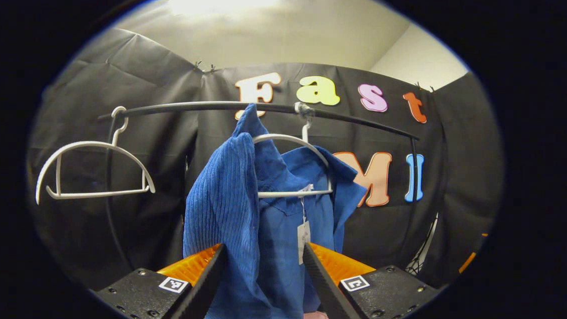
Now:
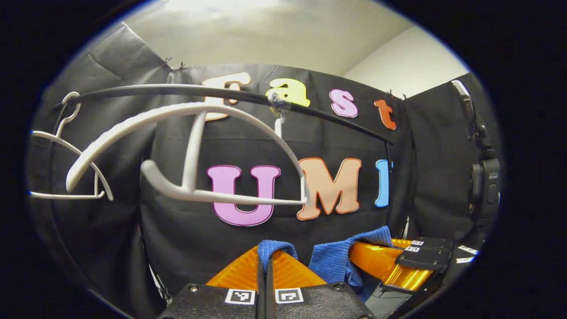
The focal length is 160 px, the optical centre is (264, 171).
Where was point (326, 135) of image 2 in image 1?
[357, 129]
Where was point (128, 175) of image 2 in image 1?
[175, 170]
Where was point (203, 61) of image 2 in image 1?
[232, 63]
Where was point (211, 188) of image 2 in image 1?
hidden
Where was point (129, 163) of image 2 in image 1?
[176, 160]
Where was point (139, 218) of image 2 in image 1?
[183, 209]
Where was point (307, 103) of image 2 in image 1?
[337, 99]
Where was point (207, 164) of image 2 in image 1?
hidden
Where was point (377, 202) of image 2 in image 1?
[407, 196]
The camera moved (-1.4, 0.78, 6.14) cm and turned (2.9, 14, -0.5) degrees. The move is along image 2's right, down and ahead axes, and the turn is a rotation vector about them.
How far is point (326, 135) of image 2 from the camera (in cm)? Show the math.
In image 1: (357, 129)
Lens distortion: too large to triangulate
Depth ≈ 68.1 cm
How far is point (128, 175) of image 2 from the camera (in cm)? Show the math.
In image 1: (175, 170)
Lens distortion: too large to triangulate
Depth ≈ 47.2 cm
